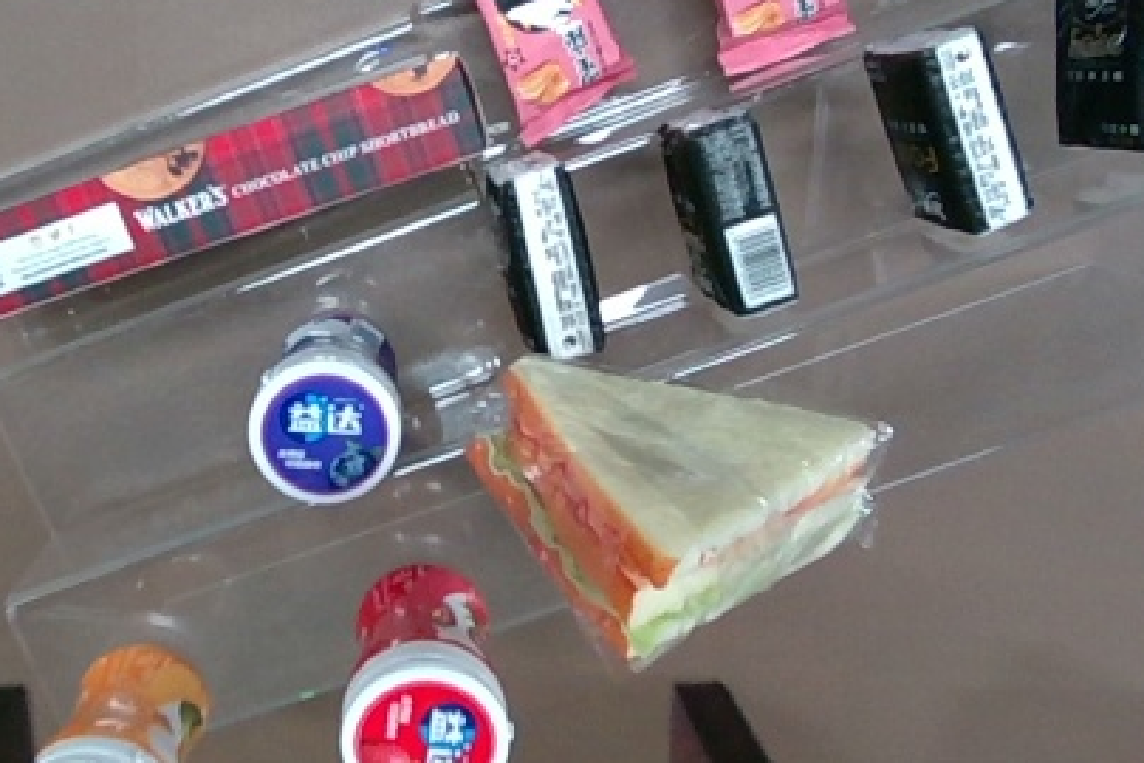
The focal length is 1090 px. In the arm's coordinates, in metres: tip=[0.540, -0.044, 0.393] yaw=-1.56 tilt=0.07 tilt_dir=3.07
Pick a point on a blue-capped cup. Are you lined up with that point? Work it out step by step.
Blue-capped cup: pixel (326, 428)
Going straight down, the gripper lands at: (419, 274)
Error right in the picture ~ -0.030 m
Error up in the picture ~ -0.031 m
Picture right, in the arm's axes = (cos(yaw), sin(yaw)) = (cos(-1.56), sin(-1.56)) = (0.011, -1.000)
Picture up, in the arm's axes = (-sin(yaw), cos(yaw)) = (1.000, 0.011)
Move = error right * picture right + error up * picture up = -0.030 * (0.011, -1.000) + (-0.031) * (1.000, 0.011) = (-0.031, 0.030) m
Goal = tip + move = (0.540, -0.044) + (-0.031, 0.030) = (0.509, -0.014) m
Distance to move = sqrt((-0.031)**2 + 0.030**2) = 0.043 m
Lined up (within 0.02 m)? 0.043 >= 0.02, so no
